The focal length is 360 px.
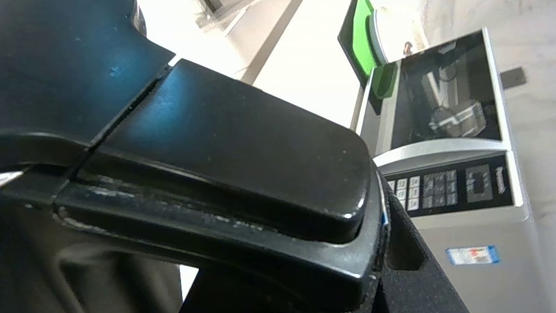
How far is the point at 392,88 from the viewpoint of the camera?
77.3 centimetres

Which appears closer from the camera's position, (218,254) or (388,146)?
(218,254)

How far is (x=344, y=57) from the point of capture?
2.925 ft

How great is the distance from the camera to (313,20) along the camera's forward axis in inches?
32.26

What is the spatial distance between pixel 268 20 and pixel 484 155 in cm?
73.1

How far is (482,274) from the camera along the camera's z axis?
51.2cm

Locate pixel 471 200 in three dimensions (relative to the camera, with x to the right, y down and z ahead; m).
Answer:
(0.243, 0.055, 0.441)

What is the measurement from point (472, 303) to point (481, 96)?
0.340 metres

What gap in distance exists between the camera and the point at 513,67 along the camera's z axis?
40.25 inches

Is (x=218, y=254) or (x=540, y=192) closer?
(x=218, y=254)

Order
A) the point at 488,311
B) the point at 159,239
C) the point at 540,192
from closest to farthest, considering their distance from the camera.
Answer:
the point at 159,239 → the point at 488,311 → the point at 540,192

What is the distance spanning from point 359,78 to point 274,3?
387 mm

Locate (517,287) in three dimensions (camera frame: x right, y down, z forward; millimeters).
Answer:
(354, 193, 513)

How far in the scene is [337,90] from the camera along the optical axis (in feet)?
2.638

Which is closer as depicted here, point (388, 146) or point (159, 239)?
point (159, 239)

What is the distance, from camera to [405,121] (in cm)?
64.7

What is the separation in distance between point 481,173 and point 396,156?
0.131 metres

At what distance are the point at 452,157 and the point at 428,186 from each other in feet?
0.168

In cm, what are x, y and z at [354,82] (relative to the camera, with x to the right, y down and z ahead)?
(19.1, -18.4, 89.7)

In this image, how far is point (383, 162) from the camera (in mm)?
567

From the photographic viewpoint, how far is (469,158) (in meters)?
0.474

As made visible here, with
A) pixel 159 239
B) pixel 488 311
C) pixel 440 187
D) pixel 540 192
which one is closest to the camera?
pixel 159 239

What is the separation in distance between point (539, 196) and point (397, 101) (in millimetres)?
360
